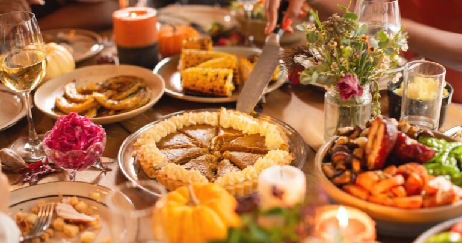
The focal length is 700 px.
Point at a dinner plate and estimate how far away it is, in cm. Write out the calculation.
Location: (139, 173)
Edges: (117, 155), (301, 137)
Apparent span = sqrt((301 - 117)^2 + (155 - 137)^2) = 185 px
Actual span: about 30.5 cm
Depth = focal length * actual span / apparent span = 700 * 30.5 / 185 = 115.4 cm
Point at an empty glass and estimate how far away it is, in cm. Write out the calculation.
Location: (423, 93)
Edges: (421, 126), (425, 61)
Apparent span = sqrt((425 - 421)^2 + (126 - 61)^2) = 65 px
Actual span: about 10.6 cm
Depth = focal length * actual span / apparent span = 700 * 10.6 / 65 = 114.2 cm
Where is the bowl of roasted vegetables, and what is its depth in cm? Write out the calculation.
Location: (100, 92)
Edges: (34, 98), (164, 86)
Apparent span = sqrt((164 - 34)^2 + (98 - 86)^2) = 131 px
Actual span: about 25.3 cm
Depth = focal length * actual span / apparent span = 700 * 25.3 / 131 = 135.2 cm
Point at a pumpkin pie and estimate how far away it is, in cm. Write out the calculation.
Location: (212, 150)
Edges: (137, 151), (287, 149)
Apparent span = sqrt((287 - 137)^2 + (151 - 149)^2) = 150 px
Actual span: about 24.8 cm
Depth = focal length * actual span / apparent span = 700 * 24.8 / 150 = 115.7 cm
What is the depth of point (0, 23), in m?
1.145
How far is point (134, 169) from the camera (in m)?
1.141
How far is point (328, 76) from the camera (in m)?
1.093
